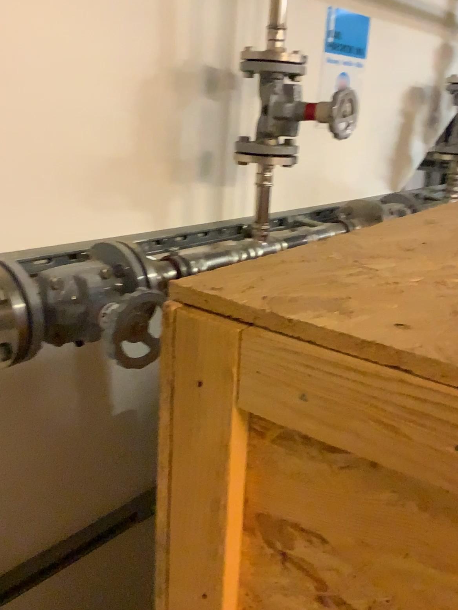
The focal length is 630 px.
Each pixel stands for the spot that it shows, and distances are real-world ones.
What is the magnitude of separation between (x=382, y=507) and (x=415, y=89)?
6.68 feet

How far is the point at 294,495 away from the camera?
0.46 meters

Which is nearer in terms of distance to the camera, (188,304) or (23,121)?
(188,304)

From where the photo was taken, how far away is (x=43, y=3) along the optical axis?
3.54 ft

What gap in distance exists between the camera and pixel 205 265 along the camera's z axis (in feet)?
4.30

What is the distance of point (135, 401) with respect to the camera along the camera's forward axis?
1493 millimetres

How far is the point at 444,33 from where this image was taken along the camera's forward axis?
2.23 meters

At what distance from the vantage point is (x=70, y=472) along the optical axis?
1409mm

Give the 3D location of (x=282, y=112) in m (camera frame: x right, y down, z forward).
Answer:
(0.11, -0.41, 1.33)

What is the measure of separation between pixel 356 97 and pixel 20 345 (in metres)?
1.44

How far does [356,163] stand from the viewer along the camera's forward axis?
2014 millimetres

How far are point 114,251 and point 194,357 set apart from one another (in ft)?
2.21

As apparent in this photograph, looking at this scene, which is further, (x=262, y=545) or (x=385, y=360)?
(x=262, y=545)

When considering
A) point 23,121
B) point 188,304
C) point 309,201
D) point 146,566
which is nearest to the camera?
point 188,304

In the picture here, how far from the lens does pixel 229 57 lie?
145 cm

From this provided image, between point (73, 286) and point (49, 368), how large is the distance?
1.23ft

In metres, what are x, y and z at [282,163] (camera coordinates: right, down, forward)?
(0.12, -0.32, 1.43)

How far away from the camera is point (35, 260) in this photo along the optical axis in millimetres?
1003

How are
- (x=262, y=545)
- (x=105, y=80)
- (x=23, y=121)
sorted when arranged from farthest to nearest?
1. (x=105, y=80)
2. (x=23, y=121)
3. (x=262, y=545)

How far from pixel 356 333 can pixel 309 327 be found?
0.10 feet

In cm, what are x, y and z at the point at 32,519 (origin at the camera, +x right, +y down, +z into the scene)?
(-42, 46, 135)

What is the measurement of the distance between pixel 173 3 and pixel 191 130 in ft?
0.85

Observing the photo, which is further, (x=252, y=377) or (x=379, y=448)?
(x=252, y=377)
